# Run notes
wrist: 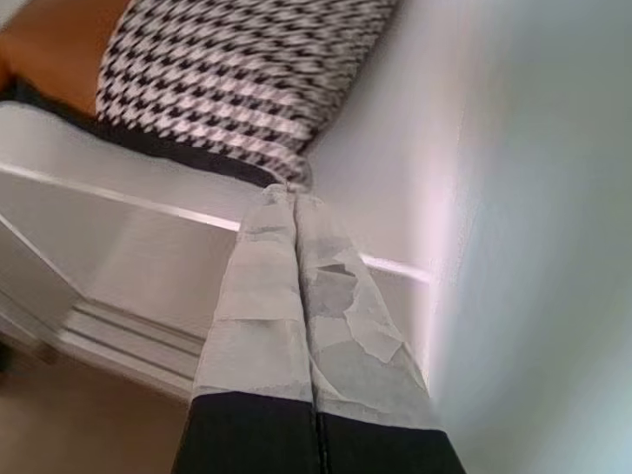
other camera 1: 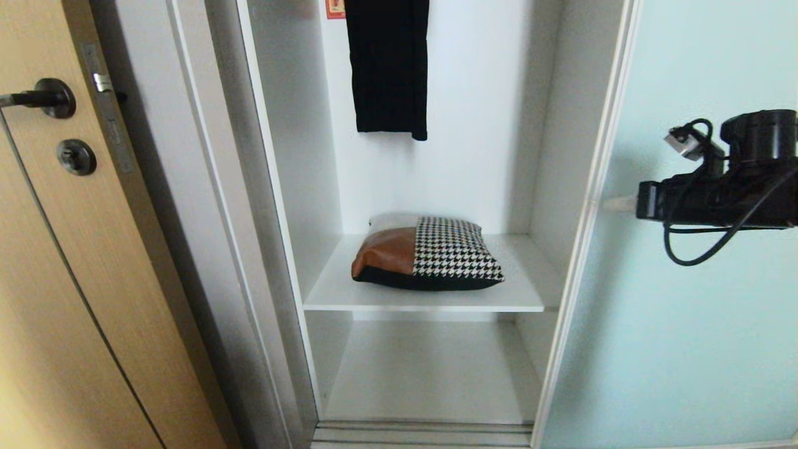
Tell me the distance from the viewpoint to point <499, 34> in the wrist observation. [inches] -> 25
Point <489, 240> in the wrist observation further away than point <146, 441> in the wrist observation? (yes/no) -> no
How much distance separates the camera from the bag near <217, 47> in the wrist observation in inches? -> 19
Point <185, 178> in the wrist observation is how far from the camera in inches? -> 23
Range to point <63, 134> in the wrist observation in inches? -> 25
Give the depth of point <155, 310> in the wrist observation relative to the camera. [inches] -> 41
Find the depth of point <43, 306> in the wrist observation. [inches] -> 39
